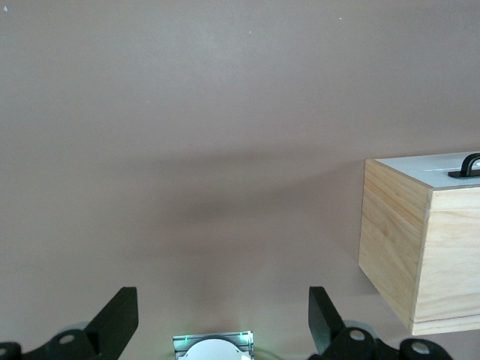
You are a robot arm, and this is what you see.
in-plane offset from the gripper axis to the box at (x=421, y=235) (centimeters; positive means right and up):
[27.9, -4.1]
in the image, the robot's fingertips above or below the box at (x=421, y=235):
below
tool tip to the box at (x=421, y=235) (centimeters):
39.0
